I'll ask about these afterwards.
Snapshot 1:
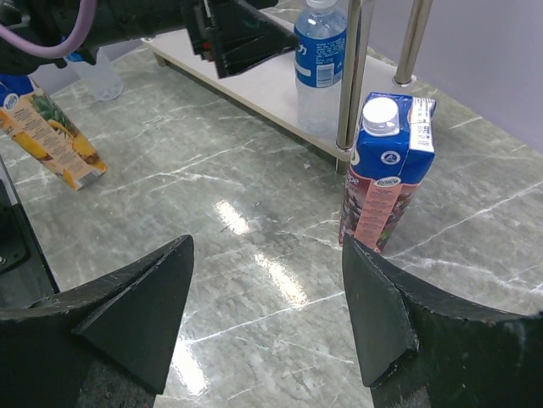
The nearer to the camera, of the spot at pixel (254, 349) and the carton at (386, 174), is the carton at (386, 174).
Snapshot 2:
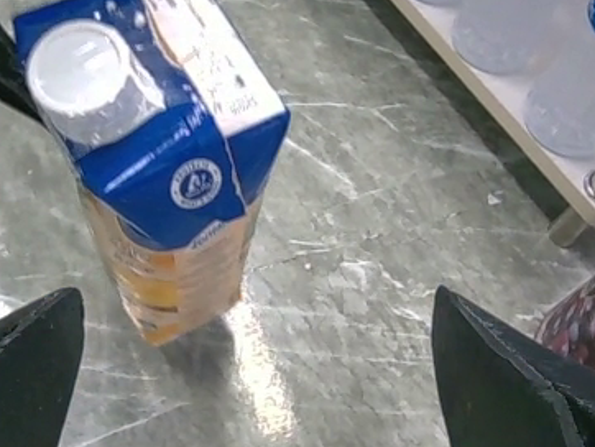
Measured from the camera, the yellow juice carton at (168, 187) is 182 millimetres away.
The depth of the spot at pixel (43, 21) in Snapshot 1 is 275 millimetres.
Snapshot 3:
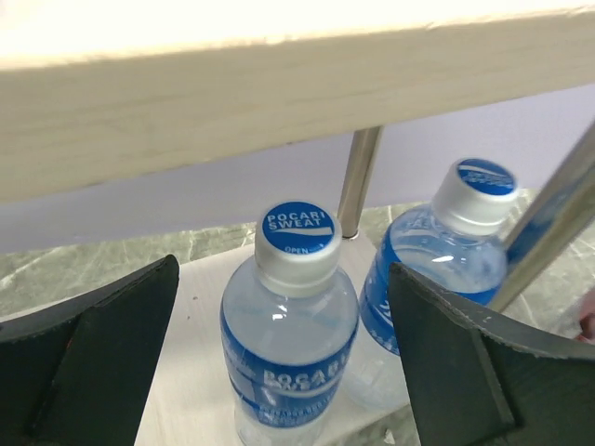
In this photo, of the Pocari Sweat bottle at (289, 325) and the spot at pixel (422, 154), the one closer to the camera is the Pocari Sweat bottle at (289, 325).
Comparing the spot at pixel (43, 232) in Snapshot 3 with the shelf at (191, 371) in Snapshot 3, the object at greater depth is the spot at pixel (43, 232) in Snapshot 3.
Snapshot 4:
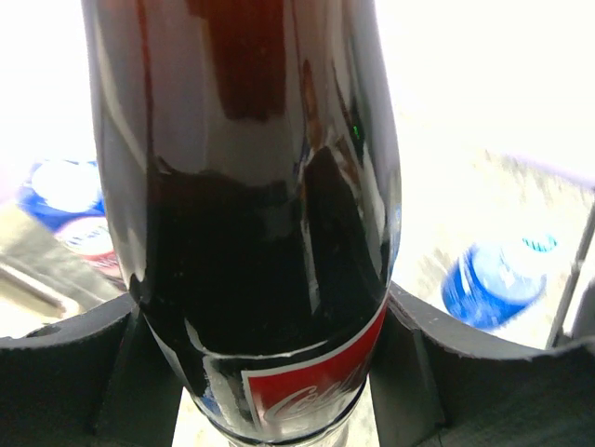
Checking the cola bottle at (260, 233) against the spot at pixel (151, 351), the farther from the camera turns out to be the spot at pixel (151, 351).
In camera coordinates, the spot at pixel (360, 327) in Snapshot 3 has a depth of 232 millimetres.
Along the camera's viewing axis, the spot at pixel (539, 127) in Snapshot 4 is 532 millimetres out.
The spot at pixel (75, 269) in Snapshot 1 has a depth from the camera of 504 millimetres.
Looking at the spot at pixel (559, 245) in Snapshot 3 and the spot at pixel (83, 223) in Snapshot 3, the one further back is the spot at pixel (83, 223) in Snapshot 3.
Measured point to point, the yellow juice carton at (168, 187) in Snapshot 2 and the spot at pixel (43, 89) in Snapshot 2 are 43 millimetres apart.
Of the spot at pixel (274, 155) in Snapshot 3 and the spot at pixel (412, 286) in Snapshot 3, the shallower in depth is the spot at pixel (412, 286) in Snapshot 3.
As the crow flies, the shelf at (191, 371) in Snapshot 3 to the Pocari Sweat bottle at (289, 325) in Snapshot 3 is 191 millimetres.
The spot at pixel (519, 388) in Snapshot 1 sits 43 millimetres from the camera.
